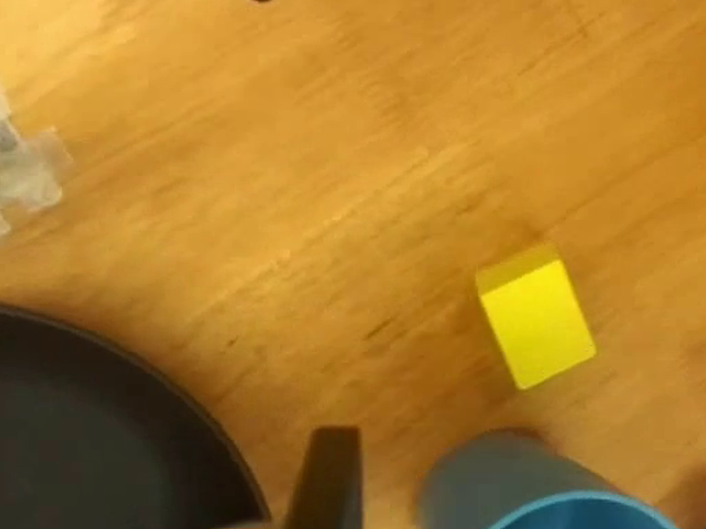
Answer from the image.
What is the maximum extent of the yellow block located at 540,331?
3.9 centimeters

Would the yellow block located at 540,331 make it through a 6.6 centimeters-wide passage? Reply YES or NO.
YES

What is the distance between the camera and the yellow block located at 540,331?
31.6 centimeters

